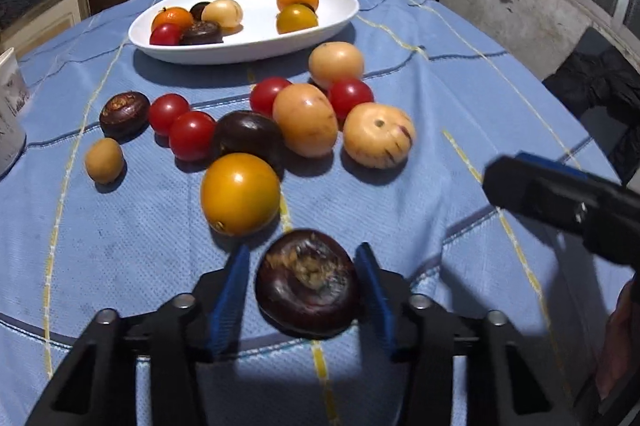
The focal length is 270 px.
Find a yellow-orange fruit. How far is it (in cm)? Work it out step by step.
Pixel: (240, 194)
Edges: (240, 152), (240, 237)
Size in pixels = 237 - 152 = 85 px
True size ≈ 3.8 cm
Depth = focal length × true size / size in pixels = 270 × 3.8 / 85 = 12.1 cm
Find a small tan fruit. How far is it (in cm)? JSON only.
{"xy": [104, 160], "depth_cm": 13.4}
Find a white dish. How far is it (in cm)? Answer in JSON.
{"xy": [332, 25], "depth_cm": 19.9}
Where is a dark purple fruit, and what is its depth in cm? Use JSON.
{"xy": [307, 283], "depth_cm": 10.1}
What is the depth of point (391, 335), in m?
0.07
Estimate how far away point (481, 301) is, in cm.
11.2
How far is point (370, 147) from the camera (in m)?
0.14
